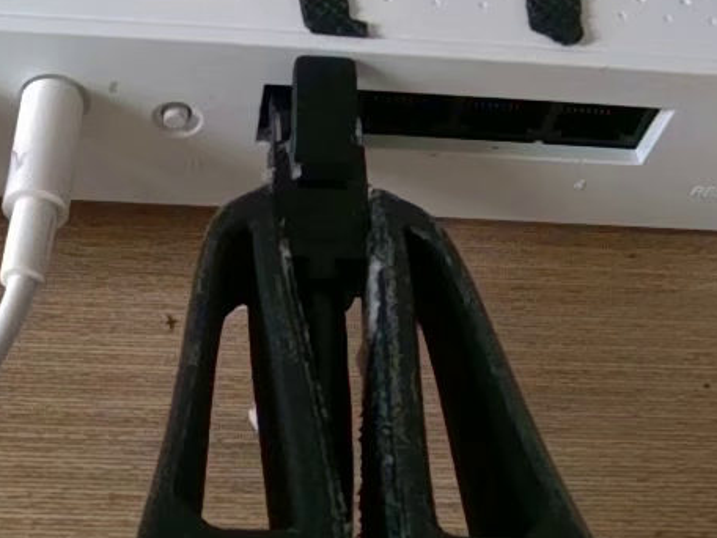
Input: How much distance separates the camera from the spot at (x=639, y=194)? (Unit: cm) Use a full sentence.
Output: The depth of the spot at (x=639, y=194) is 15.7 cm.
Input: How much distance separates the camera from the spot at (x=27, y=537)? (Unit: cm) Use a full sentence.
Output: The depth of the spot at (x=27, y=537) is 12.3 cm.
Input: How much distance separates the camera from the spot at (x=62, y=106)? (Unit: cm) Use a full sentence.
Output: The depth of the spot at (x=62, y=106) is 12.6 cm.
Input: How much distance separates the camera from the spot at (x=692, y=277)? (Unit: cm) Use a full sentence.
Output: The depth of the spot at (x=692, y=277) is 16.5 cm.
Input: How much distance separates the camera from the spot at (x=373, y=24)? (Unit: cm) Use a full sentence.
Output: The depth of the spot at (x=373, y=24) is 13.1 cm.
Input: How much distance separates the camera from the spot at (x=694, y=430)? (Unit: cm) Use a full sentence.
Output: The depth of the spot at (x=694, y=430) is 14.9 cm.
